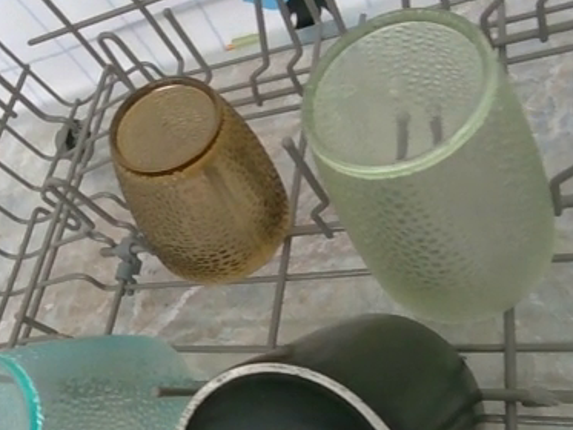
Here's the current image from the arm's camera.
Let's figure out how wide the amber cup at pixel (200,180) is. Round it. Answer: It measures about 6 centimeters.
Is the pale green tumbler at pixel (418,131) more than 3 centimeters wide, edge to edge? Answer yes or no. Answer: yes
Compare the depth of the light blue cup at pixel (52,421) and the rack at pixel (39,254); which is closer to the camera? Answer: The light blue cup is closer to the camera.
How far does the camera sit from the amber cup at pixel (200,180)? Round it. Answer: 23 centimeters from the camera.
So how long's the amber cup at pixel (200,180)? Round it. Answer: I'd put the amber cup at pixel (200,180) at 9 centimeters.
